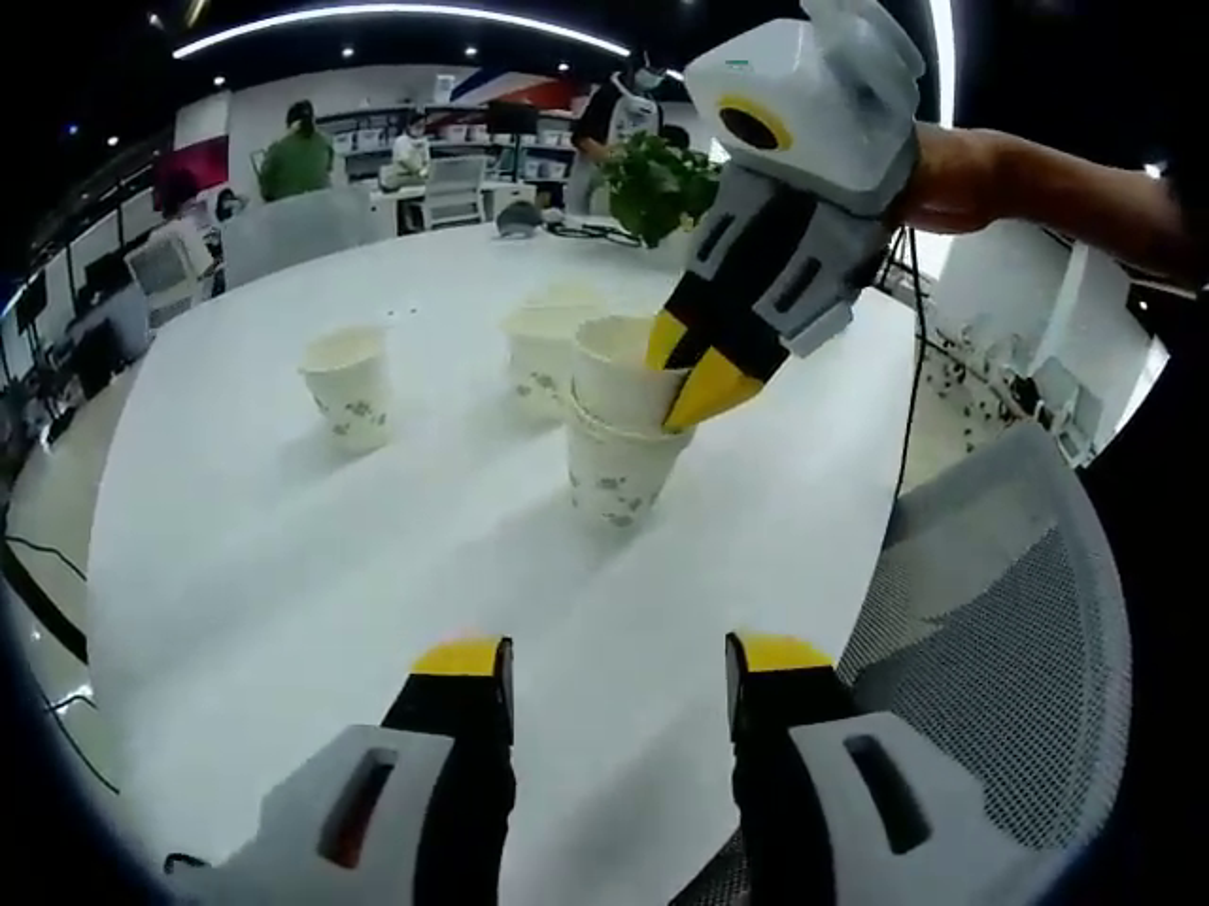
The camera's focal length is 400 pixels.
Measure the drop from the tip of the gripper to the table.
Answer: 8.9 centimeters
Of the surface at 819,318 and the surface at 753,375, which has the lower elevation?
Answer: the surface at 753,375
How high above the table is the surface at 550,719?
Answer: 0.0 centimeters
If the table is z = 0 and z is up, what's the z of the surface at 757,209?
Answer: 20.4 centimeters
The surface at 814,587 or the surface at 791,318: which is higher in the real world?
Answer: the surface at 791,318
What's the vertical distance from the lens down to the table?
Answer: 20.8 centimeters
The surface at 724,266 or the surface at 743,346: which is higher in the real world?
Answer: the surface at 724,266
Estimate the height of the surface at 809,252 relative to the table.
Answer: 19.5 centimeters
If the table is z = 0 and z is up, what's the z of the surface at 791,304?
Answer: 17.2 centimeters
